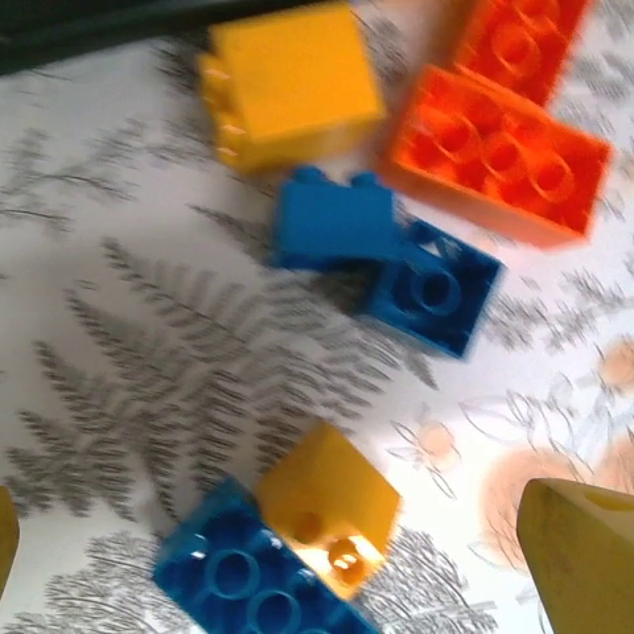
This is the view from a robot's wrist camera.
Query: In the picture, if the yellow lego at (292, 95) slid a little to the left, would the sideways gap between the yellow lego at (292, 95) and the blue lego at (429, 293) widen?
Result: Yes.
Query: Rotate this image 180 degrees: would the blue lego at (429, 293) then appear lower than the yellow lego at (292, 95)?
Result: No.
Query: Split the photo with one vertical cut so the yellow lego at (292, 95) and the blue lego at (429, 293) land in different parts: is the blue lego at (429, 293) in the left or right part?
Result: Right.
